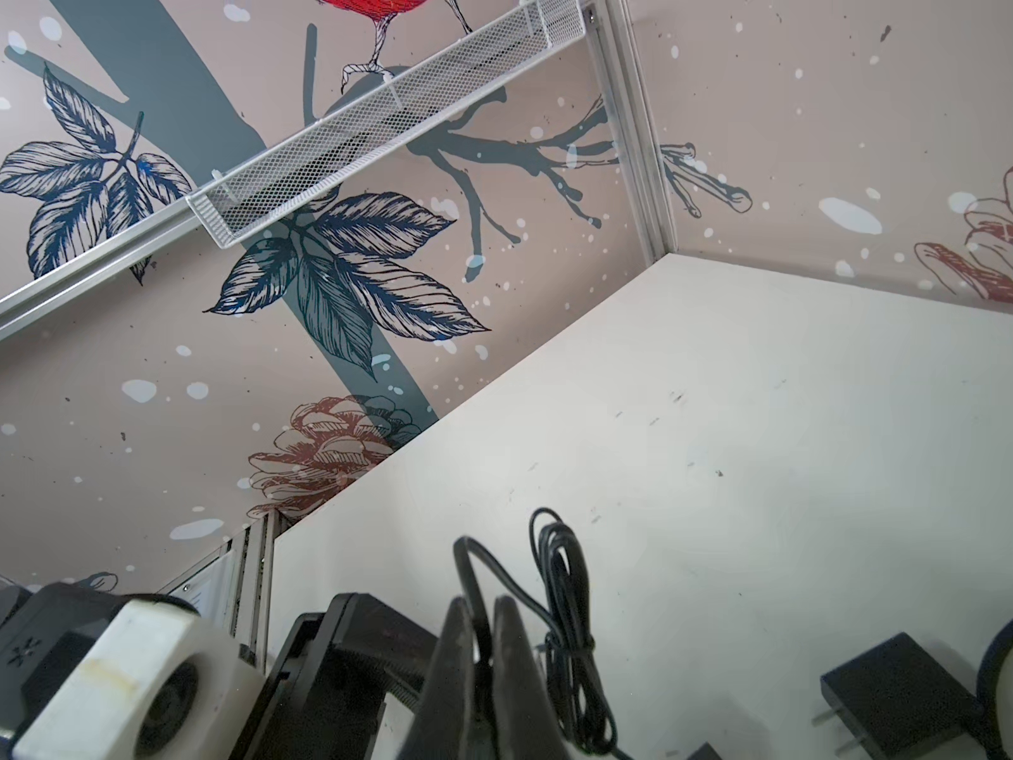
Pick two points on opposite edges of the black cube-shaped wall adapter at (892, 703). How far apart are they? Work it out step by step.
Physical size ≈ 5.2 cm
Endpoints: (848, 728), (948, 673)
Size in pixels = √((948 - 848)² + (728 - 673)²) = 114 px
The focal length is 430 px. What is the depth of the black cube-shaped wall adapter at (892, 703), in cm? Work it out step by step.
Depth = focal length × physical size / size in pixels = 430 × 5.2 / 114 = 19.6 cm
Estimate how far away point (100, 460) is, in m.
0.54
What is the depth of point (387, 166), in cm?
54.8
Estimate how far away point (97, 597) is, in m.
0.10
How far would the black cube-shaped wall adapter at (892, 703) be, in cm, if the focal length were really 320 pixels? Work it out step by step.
Depth = focal length × physical size / size in pixels = 320 × 5.2 / 114 = 14.6 cm
